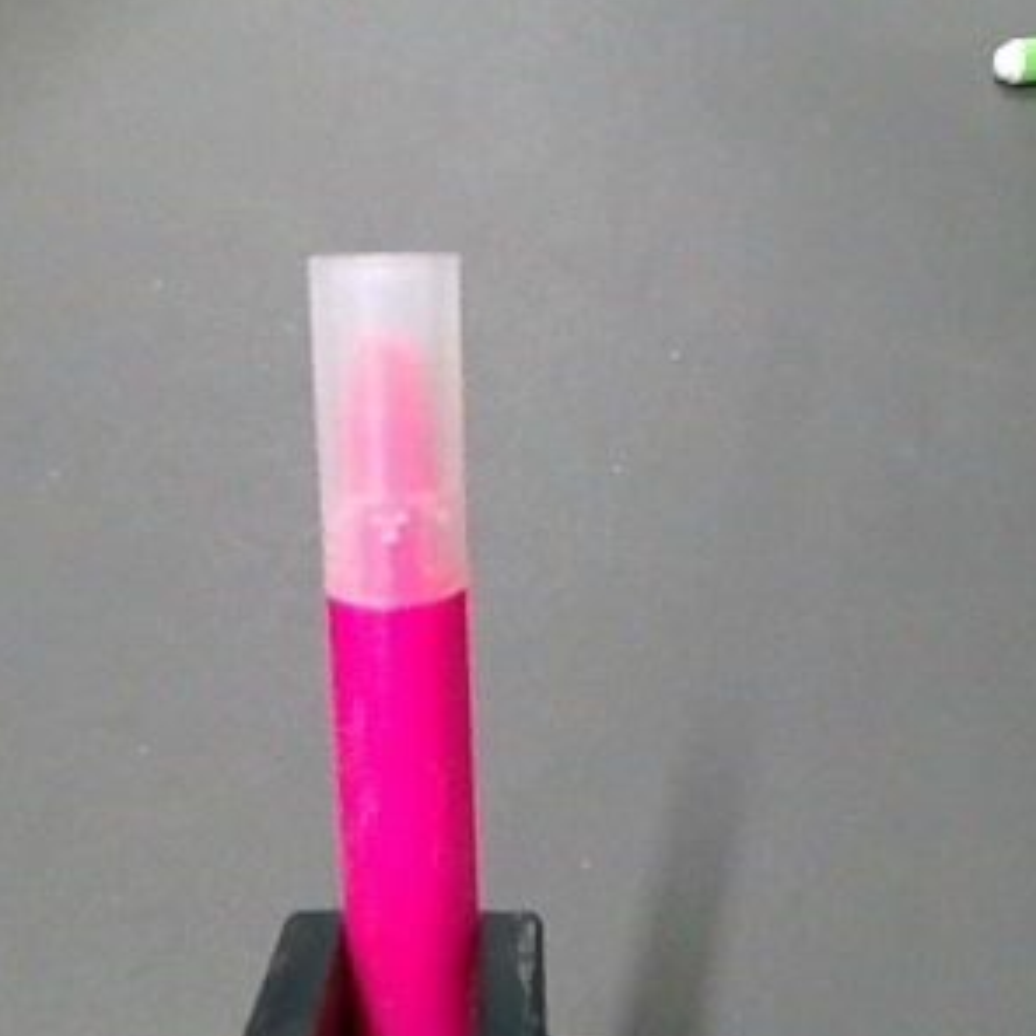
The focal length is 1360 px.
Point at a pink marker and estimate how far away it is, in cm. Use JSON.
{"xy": [390, 306], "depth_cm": 12.8}
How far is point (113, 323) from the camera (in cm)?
39.9
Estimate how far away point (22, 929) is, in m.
0.278
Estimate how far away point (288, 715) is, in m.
0.315
